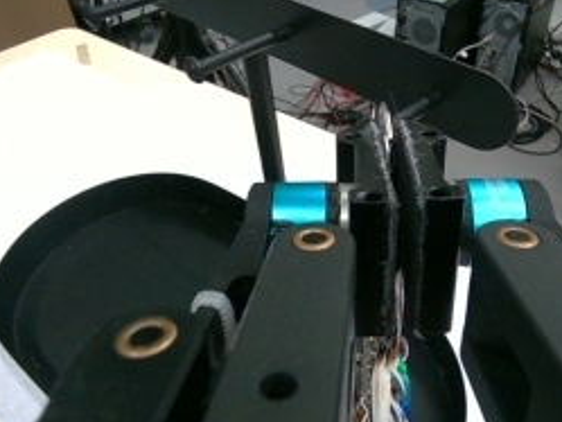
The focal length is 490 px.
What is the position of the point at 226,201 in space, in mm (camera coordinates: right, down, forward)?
(-36, -7, 348)

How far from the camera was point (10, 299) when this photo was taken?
1.068 ft

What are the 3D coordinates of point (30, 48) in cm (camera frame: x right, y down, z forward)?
(-31.5, -20.8, 65.9)

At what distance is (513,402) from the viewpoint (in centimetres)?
6.8

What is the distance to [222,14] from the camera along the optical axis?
19.9 centimetres

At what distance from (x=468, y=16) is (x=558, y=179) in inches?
22.26

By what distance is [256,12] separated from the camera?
185mm

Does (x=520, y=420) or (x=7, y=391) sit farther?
(x=7, y=391)

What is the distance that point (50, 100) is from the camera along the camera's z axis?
1.725 feet

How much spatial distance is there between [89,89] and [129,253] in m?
0.258

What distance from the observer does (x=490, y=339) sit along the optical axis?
0.242 feet

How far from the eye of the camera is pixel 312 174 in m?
0.408

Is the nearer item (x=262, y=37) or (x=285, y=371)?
(x=285, y=371)

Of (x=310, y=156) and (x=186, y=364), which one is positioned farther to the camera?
(x=310, y=156)

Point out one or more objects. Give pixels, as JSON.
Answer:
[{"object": "end peg", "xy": [414, 109]}]

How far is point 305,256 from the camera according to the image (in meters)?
0.073

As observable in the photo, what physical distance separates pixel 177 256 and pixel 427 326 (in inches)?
10.70

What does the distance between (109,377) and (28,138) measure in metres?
0.477
